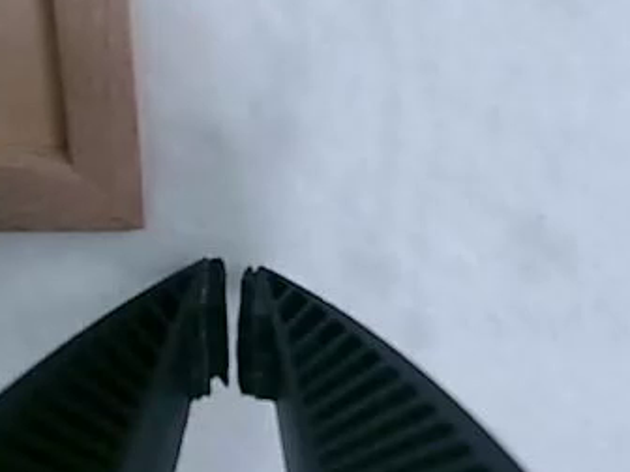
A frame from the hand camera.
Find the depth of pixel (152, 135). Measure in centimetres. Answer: approximately 12.1 centimetres
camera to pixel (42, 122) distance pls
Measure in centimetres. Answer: approximately 11.6 centimetres
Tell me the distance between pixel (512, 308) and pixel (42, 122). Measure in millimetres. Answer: approximately 77 millimetres
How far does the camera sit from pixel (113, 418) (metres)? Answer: approximately 0.095 metres
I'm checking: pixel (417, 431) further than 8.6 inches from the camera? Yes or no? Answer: no
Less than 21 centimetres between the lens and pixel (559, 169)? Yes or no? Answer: yes
